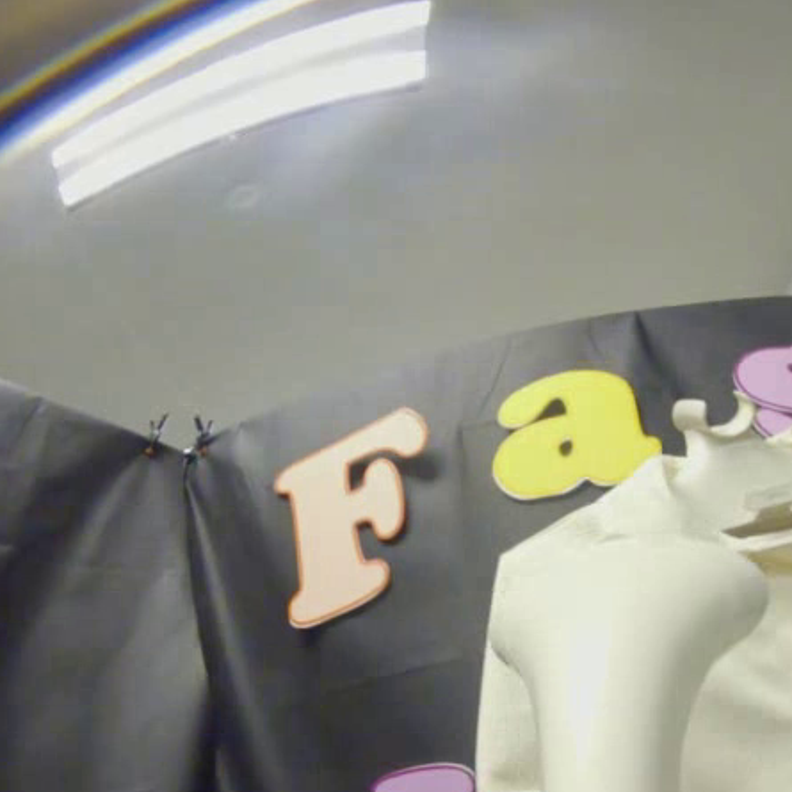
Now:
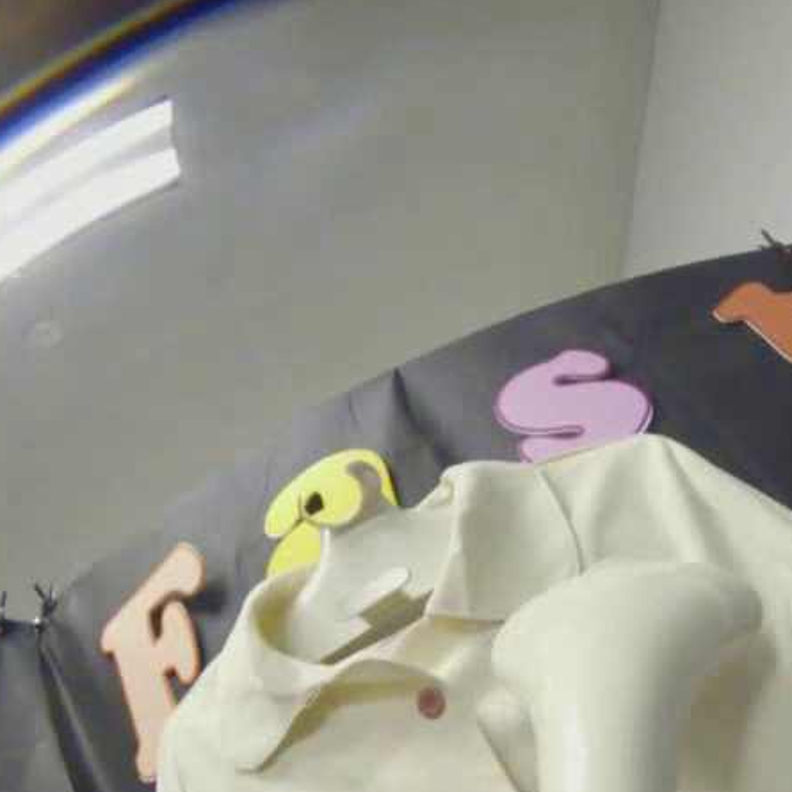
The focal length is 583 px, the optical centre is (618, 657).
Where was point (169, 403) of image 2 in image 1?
[345, 283]
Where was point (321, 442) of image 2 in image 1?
[559, 357]
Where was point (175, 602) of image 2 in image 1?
[384, 460]
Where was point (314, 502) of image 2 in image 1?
[555, 406]
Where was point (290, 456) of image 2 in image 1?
[524, 361]
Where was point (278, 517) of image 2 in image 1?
[515, 409]
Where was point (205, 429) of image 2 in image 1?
[377, 317]
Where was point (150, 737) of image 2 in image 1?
[319, 583]
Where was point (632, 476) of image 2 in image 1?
out of view
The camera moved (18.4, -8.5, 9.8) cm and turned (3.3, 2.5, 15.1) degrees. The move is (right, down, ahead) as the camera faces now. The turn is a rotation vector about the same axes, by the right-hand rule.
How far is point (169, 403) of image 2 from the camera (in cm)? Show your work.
In image 1: (345, 283)
Lens distortion: too large to triangulate
Depth ≈ 128.5 cm
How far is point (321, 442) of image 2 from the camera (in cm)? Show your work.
In image 1: (559, 357)
Lens distortion: too large to triangulate
Depth ≈ 74.4 cm
